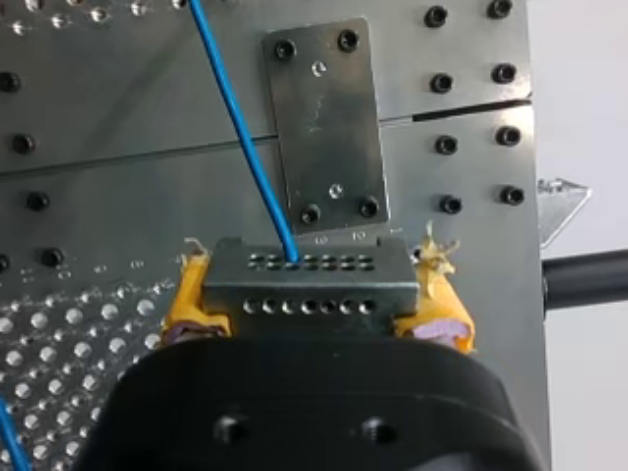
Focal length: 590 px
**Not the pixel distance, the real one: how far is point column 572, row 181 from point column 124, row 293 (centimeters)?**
26.2 cm

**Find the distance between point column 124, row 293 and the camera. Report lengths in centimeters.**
32.2 cm

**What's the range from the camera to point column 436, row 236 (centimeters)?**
31.1 cm

